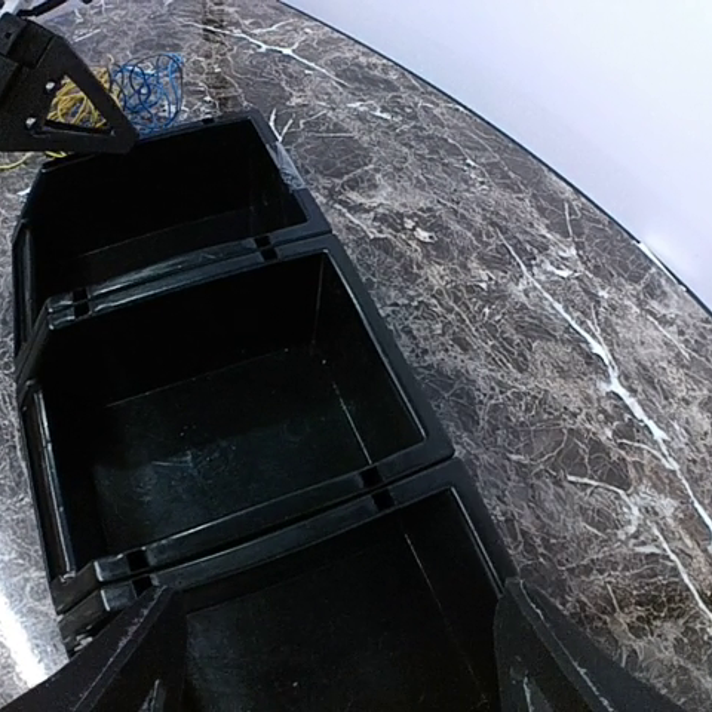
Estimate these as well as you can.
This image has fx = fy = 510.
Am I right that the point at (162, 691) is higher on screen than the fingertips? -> No.
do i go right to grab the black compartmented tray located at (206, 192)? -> no
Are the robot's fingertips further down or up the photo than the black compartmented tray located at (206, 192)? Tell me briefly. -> In the photo, the robot's fingertips appear further down.
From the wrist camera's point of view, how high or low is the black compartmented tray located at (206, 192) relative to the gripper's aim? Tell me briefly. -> You need 0.049 m up.
